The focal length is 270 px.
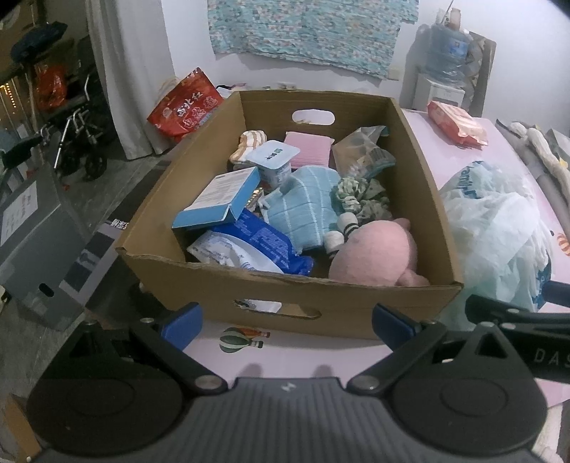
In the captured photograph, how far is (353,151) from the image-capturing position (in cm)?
40.5

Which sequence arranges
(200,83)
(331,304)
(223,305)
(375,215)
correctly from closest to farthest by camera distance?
(331,304) → (223,305) → (375,215) → (200,83)

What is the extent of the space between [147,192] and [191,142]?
0.912 feet

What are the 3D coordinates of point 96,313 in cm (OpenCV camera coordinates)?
(-30.3, 11.8, 32.5)

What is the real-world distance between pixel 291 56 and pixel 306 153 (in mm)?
1611

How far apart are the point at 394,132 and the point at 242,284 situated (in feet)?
1.06

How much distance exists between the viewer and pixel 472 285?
0.20 m

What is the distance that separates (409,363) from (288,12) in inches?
80.44

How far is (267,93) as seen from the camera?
43.2 cm

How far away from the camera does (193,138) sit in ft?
1.04

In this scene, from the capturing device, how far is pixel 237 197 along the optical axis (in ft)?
0.97

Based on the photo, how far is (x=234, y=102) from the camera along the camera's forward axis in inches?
16.79

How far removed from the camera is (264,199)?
0.37 metres

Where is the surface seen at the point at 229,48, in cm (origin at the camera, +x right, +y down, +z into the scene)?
(-44.7, -145.2, 159.2)

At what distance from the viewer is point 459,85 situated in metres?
1.24

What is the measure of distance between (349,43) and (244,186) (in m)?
1.74

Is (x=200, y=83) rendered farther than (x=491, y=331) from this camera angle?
Yes

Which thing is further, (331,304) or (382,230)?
(382,230)

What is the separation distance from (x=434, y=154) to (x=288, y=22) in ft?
5.34

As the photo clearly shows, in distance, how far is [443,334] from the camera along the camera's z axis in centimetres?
7.8

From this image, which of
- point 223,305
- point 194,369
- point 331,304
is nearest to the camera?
point 194,369

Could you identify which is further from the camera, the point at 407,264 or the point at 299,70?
the point at 299,70

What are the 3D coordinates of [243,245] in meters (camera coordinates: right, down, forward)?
(-0.046, 0.007, 0.273)
